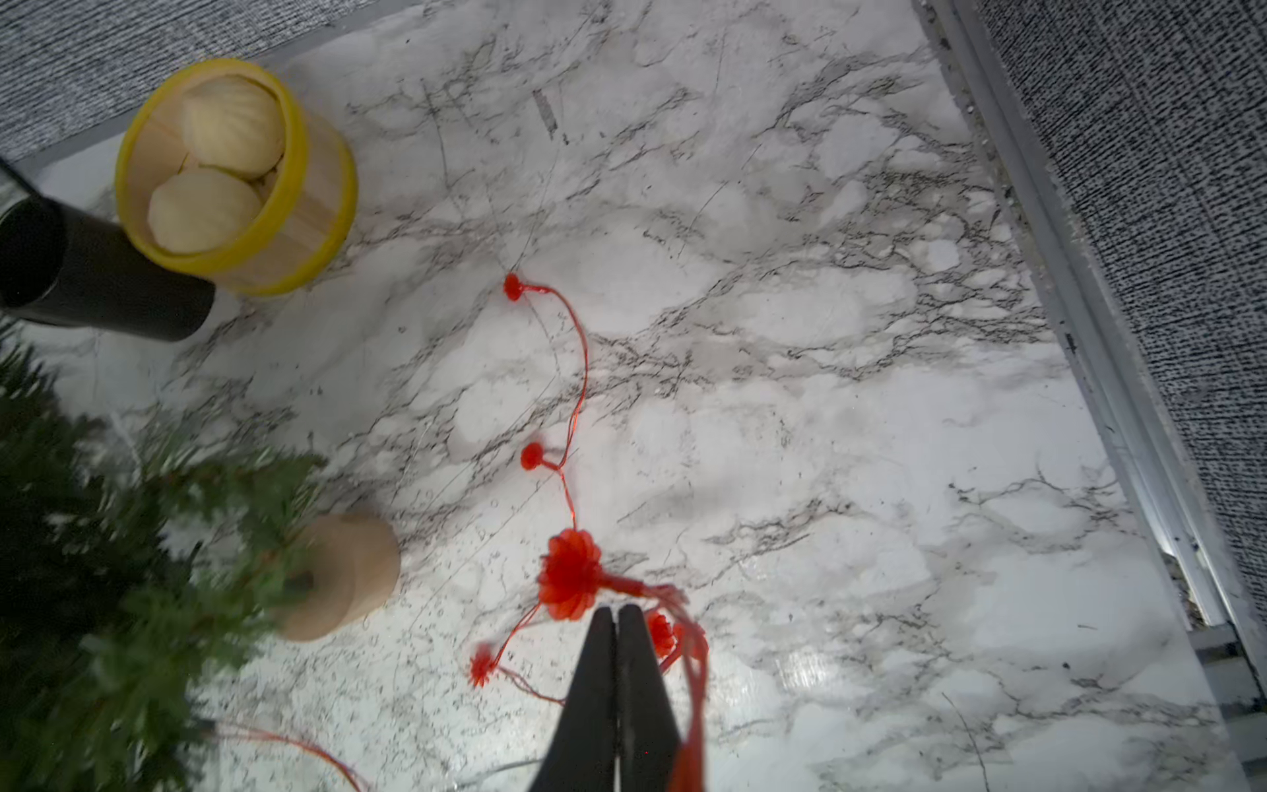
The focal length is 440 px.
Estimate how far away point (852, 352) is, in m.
0.312
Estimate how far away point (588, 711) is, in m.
0.069
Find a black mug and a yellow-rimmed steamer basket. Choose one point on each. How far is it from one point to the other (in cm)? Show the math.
Black mug: at (152, 303), depth ≈ 36.3 cm
Yellow-rimmed steamer basket: at (292, 237), depth ≈ 35.2 cm
Difference in the image plane ≈ 13.3 cm
Depth difference = 36.3 - 35.2 = 1.1 cm
Total distance = sqrt(difference in the image plane^2 + depth difference^2) = sqrt(13.3^2 + 1.1^2) = 13.3 cm
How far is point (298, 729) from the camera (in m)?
0.333
